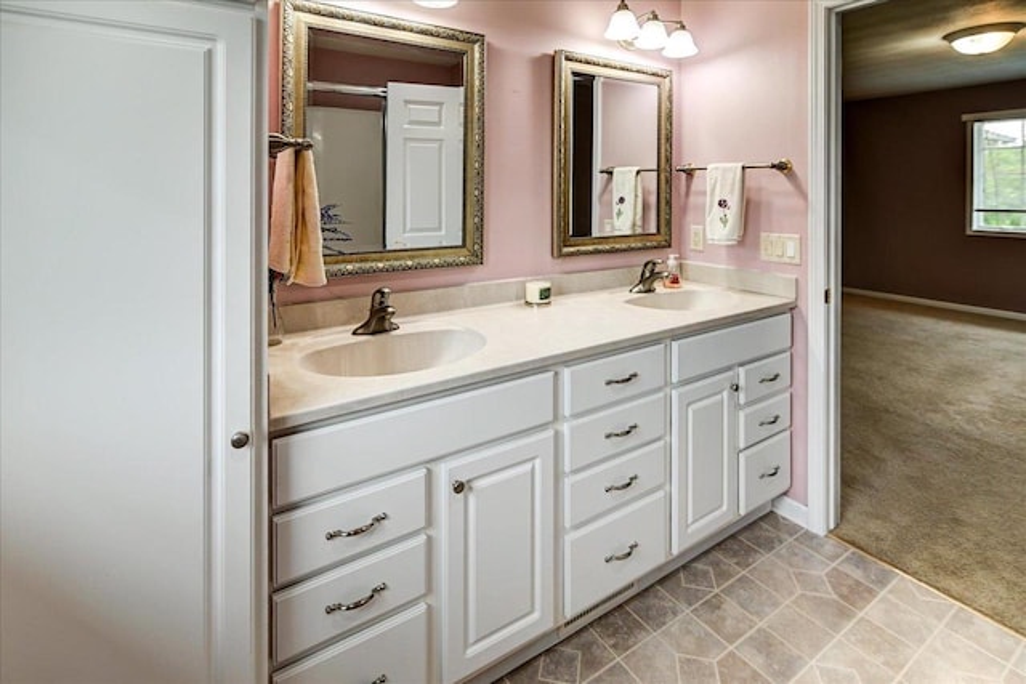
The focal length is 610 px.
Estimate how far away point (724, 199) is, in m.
2.422
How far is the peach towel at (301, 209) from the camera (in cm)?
147.3
